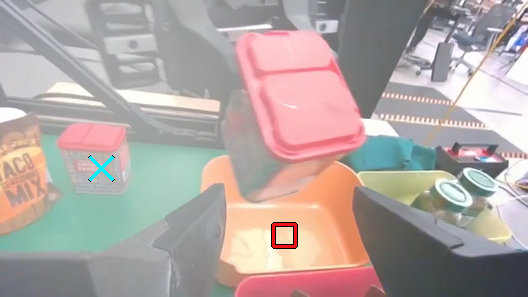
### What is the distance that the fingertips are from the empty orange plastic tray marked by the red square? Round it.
It's 26 cm.

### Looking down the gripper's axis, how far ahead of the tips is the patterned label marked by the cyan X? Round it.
Looks like 20 cm.

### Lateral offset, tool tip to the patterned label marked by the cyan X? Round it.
Around 22 cm to the left.

